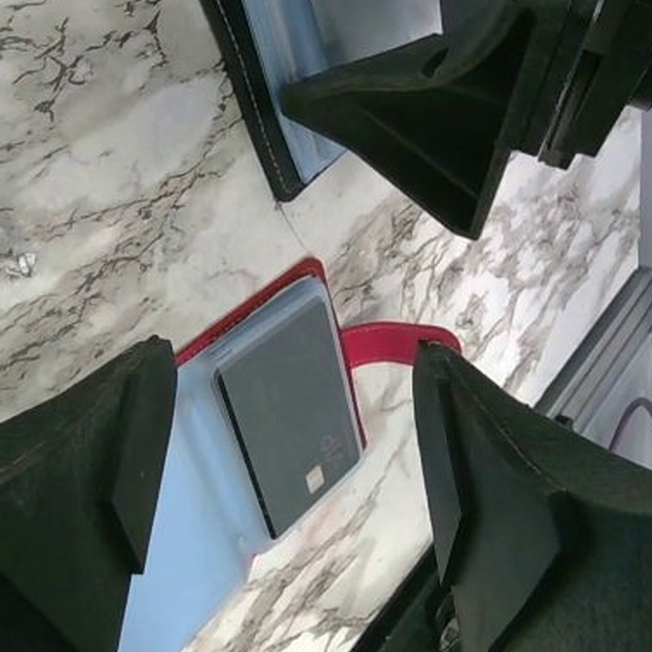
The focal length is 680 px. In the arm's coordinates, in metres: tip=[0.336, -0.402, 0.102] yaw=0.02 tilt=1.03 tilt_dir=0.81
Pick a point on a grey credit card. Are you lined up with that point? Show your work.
Grey credit card: pixel (285, 394)
Spot straight below the gripper: (92, 296)
Gap right in the picture ≈ 0.069 m
Gap up in the picture ≈ -0.049 m
Picture right, in the arm's axes = (cos(yaw), sin(yaw)) = (cos(0.02), sin(0.02)) = (1.000, 0.020)
Picture up, in the arm's axes = (-sin(yaw), cos(yaw)) = (-0.020, 1.000)
Move = gap right * picture right + gap up * picture up = 0.069 * (1.000, 0.020) + (-0.049) * (-0.020, 1.000) = (0.070, -0.048) m
New position = tip + move = (0.336, -0.402) + (0.070, -0.048) = (0.406, -0.450) m
Length of the move = sqrt(0.070^2 + (-0.048)^2) = 0.085 m
Lined up (within 0.02 m)? 0.085 >= 0.02, so no
